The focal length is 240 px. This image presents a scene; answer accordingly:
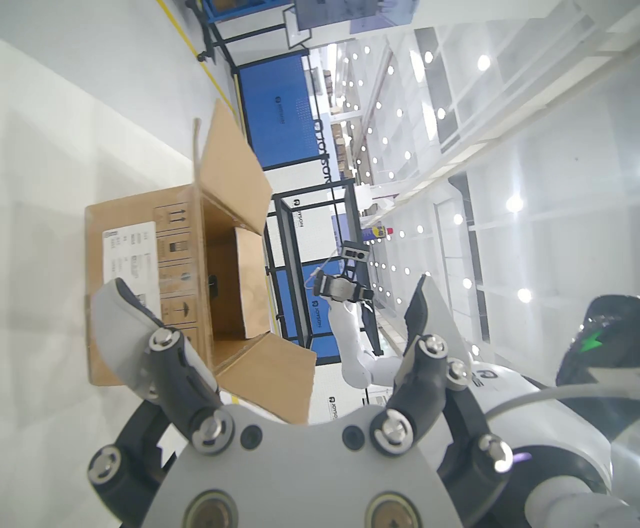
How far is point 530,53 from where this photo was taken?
2.750 metres

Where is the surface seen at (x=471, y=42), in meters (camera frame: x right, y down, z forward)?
(2.564, -3.476, 3.348)

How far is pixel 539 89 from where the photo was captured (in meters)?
2.766

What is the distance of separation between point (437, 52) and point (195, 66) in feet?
13.208

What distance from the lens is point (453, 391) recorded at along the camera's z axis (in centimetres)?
7.4

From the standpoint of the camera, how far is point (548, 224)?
11.230 feet

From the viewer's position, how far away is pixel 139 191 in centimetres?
41.7

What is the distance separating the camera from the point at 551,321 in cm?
360.3

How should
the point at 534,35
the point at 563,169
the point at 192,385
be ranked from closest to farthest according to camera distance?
the point at 192,385, the point at 534,35, the point at 563,169

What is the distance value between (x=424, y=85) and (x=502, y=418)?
5606 millimetres

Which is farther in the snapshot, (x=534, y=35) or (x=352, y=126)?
(x=352, y=126)

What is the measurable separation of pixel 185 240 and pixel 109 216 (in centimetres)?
11.5

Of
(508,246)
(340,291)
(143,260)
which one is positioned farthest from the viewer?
(508,246)

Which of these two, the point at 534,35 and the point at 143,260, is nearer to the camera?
the point at 143,260

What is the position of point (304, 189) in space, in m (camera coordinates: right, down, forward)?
(-0.004, -0.345, 1.051)

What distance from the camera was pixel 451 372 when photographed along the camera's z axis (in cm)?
7.7

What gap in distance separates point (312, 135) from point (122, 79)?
2.451 m

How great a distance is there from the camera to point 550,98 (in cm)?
289.7

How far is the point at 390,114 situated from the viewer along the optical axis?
17.169 feet

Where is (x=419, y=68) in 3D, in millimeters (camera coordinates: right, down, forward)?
(2046, -3581, 4063)

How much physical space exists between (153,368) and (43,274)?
0.993 ft

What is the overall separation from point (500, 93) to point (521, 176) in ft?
4.359

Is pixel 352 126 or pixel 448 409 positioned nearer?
pixel 448 409
